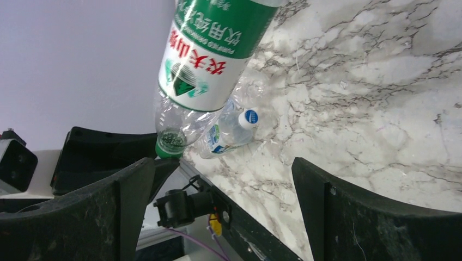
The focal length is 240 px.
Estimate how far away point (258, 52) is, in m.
0.41
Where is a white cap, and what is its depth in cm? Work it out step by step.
Pixel: (249, 116)
Opposite edges: (238, 118), (258, 118)
Size in the image = 258 - 238 = 20 px
Actual size ≈ 3.3 cm
Distance = focal length * actual size / size in the image = 240 * 3.3 / 20 = 39.6 cm
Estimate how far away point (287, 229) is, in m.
0.40
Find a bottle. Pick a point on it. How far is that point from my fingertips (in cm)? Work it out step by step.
Where the fingertips would meet: pixel (221, 161), depth ≈ 14.9 cm
Bottle: pixel (212, 43), depth ≈ 14.8 cm
Forward = object depth - fingertip depth = 14.8 - 14.9 = -0.1 cm
Right of the fingertips ≈ -0.6 cm
Down from the fingertips ≈ -7.4 cm
Distance = sqrt(forward^2 + right^2 + down^2) = sqrt((-0.1)^2 + (-0.6)^2 + (-7.4)^2) = 7.4 cm
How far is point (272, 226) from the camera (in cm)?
43.4
